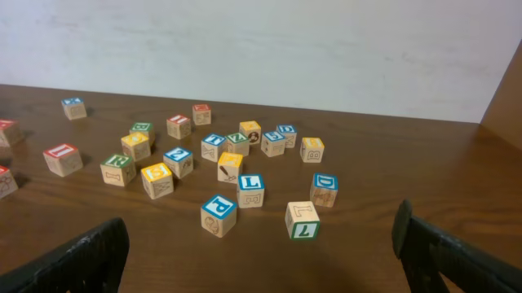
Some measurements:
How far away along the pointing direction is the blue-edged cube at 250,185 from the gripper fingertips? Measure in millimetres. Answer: Estimated 201 millimetres.
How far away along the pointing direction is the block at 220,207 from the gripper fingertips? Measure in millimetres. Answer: Estimated 160 millimetres.
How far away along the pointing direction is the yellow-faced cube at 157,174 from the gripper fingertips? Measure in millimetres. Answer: Estimated 212 millimetres.
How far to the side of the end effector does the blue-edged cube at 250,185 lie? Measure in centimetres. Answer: 1.1 centimetres left to line up with the blue-edged cube at 250,185.
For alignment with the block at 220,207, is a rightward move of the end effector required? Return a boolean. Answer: False
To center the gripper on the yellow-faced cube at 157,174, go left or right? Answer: Left!
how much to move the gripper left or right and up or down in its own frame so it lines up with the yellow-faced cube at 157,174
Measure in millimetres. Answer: To line the gripper up with the yellow-faced cube at 157,174 in its own frame, it should move 128 millimetres left and 99 millimetres down.
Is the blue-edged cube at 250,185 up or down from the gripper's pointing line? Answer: In the gripper's frame, pointing straight at the blue-edged cube at 250,185 requires the gripper to move down.
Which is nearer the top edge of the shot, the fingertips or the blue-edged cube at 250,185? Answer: The blue-edged cube at 250,185 is closer to the top edge than the fingertips.
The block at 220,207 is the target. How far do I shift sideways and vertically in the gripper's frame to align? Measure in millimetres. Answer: To line the gripper up with the block at 220,207 in its own frame, it should move 42 millimetres left and 109 millimetres down.
